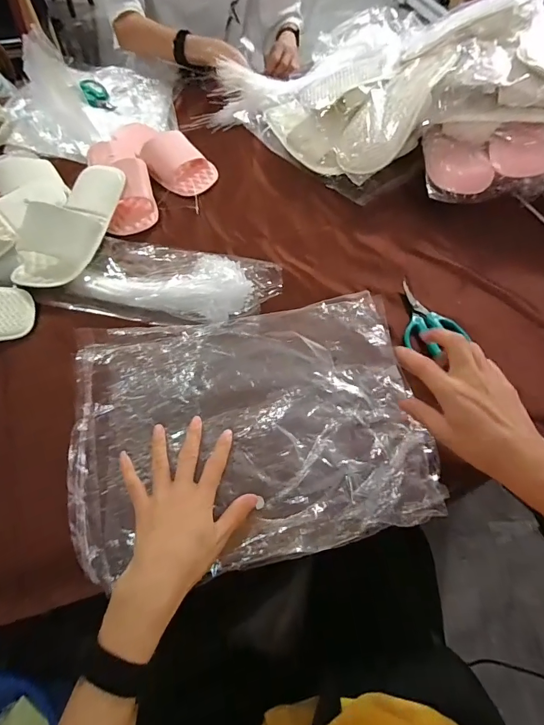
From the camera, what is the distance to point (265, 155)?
2.477ft

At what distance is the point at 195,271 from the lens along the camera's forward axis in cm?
53.3

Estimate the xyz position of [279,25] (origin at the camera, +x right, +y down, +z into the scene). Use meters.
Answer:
(0.018, -0.855, 1.012)

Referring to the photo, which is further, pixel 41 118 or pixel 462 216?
pixel 41 118

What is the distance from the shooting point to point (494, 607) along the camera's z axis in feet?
3.21

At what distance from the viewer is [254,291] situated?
0.52 metres

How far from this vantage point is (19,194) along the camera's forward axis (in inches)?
23.29

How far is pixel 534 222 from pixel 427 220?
17.3cm

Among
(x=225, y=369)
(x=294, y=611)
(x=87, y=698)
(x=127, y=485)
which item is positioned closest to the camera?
(x=87, y=698)

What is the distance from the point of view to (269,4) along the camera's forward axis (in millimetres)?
1010

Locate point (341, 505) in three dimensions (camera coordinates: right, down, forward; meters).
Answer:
(0.071, 0.147, 0.407)

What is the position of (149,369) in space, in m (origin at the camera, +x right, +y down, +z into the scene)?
(-0.147, 0.009, 0.477)

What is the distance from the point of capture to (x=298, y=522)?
1.320ft

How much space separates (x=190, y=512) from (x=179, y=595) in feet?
0.23

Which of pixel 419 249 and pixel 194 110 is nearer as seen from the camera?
pixel 419 249

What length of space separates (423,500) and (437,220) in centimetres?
46.8

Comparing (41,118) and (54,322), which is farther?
(41,118)

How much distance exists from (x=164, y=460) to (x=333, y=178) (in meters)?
0.55

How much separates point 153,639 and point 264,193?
25.56 inches

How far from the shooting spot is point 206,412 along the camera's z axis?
461mm

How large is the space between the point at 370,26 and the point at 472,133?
512mm

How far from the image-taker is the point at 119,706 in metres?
0.29

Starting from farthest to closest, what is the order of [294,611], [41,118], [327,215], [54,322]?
1. [41,118]
2. [327,215]
3. [294,611]
4. [54,322]
